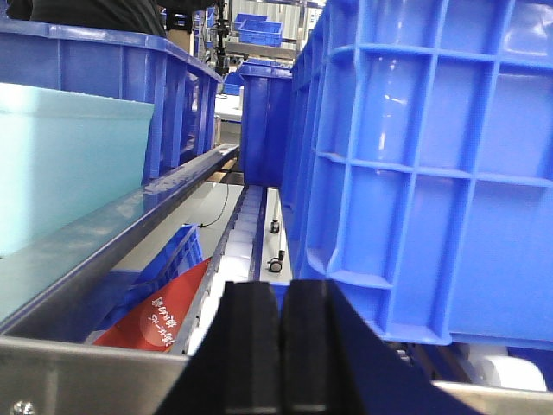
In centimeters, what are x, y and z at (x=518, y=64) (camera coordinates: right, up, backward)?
(10.6, 5.7, -19.0)

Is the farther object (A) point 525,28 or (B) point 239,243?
(B) point 239,243

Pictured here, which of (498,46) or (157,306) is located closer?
(498,46)

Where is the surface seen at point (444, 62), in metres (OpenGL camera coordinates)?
(0.075, 0.060, -0.195)

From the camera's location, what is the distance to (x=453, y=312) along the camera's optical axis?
22.2 centimetres

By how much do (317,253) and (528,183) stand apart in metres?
0.108

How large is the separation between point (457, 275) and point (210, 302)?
0.175 m

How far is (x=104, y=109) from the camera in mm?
349

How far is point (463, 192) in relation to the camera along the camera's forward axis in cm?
20.6

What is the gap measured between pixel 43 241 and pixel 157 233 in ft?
0.543

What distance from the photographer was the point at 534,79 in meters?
0.197

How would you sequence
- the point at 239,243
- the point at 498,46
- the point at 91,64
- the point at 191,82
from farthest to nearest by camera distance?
the point at 191,82, the point at 91,64, the point at 239,243, the point at 498,46

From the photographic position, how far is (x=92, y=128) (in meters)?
0.335

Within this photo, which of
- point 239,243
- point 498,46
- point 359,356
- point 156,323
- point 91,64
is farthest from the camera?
point 156,323

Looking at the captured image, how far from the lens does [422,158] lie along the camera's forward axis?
0.206m

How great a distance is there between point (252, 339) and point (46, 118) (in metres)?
0.241

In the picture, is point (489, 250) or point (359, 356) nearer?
point (359, 356)

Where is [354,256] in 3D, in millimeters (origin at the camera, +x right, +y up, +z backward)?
(39, -32, -219)

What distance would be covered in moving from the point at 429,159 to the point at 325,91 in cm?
6.6

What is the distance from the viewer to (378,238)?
0.216 m

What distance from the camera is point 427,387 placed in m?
0.068

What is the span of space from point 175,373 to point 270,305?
0.116 metres

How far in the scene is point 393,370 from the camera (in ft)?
0.237
